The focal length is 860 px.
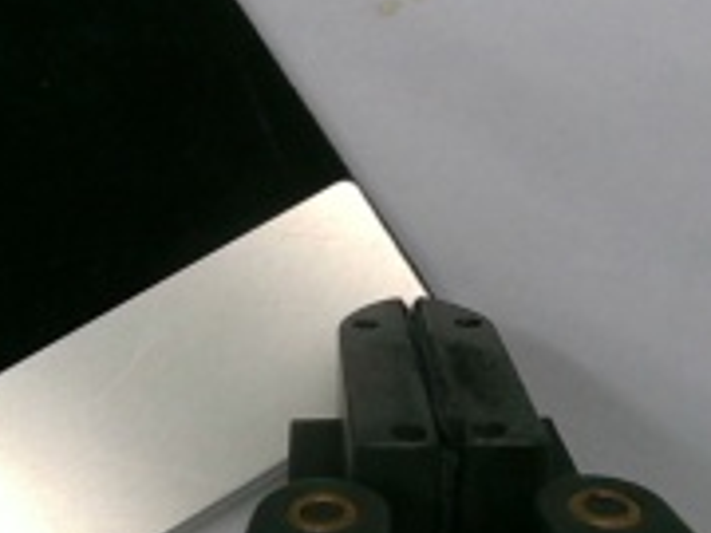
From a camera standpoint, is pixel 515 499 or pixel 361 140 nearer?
pixel 515 499

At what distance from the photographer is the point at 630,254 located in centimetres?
11.9

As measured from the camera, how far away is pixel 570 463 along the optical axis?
0.273ft

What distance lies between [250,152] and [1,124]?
36mm

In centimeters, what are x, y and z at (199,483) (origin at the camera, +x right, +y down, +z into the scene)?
(-2.0, 2.8, 10.9)

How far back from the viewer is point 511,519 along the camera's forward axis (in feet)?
0.247

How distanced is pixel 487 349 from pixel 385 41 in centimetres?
5.8

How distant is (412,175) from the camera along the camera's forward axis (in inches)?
4.77

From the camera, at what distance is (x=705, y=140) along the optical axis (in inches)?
4.87

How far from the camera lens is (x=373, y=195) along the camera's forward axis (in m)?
0.120

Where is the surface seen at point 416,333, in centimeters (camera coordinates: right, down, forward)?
(0.7, 0.7, 9.2)

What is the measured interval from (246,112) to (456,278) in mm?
38

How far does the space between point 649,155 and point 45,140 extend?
8.5 centimetres

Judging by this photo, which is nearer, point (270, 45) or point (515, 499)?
point (515, 499)

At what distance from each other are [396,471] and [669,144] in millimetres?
73

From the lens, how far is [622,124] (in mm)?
124

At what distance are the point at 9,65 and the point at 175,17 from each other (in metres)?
0.025

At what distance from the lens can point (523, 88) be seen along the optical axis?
125mm

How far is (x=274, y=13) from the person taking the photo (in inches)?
5.03

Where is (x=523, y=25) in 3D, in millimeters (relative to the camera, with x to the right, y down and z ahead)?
(25, -35, 128)
